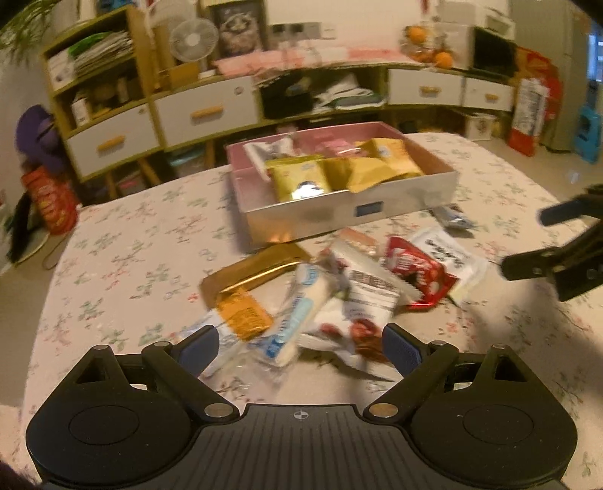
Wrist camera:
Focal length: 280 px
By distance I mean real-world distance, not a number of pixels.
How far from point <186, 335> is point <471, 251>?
28 centimeters
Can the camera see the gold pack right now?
Yes
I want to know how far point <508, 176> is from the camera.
37 centimeters
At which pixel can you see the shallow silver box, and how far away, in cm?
<339, 215>, 28 centimeters
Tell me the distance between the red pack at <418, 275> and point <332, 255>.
7 centimeters
